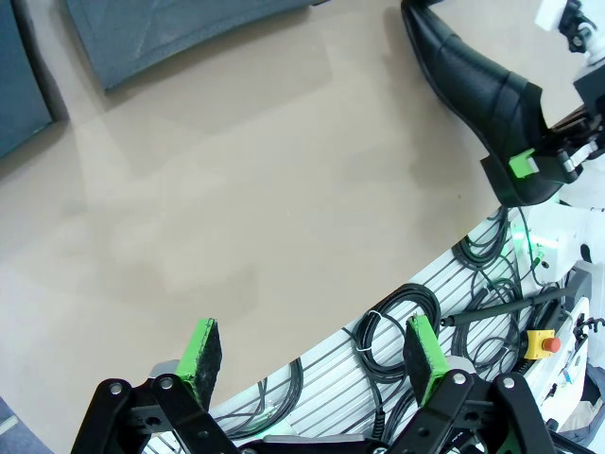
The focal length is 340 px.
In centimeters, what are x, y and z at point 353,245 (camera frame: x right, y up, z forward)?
(5.3, -1.5, 35.5)

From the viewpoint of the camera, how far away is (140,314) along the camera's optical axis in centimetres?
28.9

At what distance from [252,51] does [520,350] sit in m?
0.864

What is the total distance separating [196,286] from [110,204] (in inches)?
4.29

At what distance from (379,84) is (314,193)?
0.468ft

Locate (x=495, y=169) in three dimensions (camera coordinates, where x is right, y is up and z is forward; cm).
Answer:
(20.9, 6.6, 32.4)

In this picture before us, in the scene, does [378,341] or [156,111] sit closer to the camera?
[156,111]

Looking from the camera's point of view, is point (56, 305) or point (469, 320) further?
point (469, 320)

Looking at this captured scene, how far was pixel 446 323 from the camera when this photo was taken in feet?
1.914

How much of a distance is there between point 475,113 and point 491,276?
0.461m

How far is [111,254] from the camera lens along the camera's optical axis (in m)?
0.274

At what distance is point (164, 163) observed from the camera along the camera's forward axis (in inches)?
11.06

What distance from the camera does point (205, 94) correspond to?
28.4 cm

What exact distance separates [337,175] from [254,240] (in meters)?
0.105

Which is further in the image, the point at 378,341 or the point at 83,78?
the point at 378,341

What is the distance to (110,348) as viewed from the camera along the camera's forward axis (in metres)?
0.281

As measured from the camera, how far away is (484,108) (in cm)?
29.8

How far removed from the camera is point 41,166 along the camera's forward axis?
23.9cm

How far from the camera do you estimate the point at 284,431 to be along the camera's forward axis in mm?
510

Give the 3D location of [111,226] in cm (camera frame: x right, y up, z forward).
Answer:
(-17.0, 0.4, 27.1)

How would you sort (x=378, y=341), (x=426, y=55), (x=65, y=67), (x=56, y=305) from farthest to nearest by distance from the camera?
(x=378, y=341)
(x=426, y=55)
(x=56, y=305)
(x=65, y=67)

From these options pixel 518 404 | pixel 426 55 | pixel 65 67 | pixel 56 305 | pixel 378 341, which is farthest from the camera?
pixel 378 341

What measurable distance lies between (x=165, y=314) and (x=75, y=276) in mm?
94
